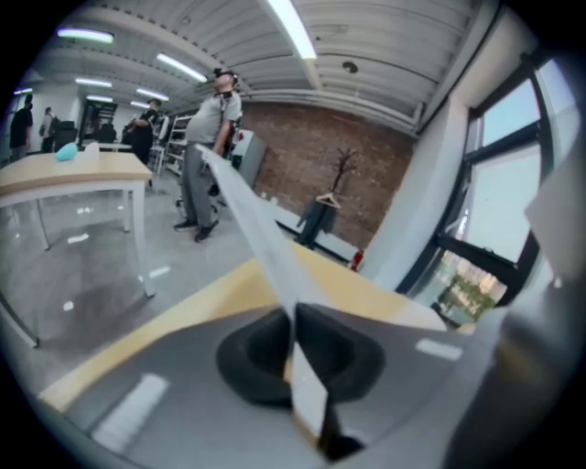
### Depth reading at the point at column 231, row 254?
1.40 m

### Tell which is farther away: the point at column 376, row 186 or the point at column 374, row 266.
the point at column 376, row 186

### I want to know how far the point at column 330, row 270 is from the camera.
0.36 m

### What's the camera's distance to the point at column 373, row 157?
1.95 m

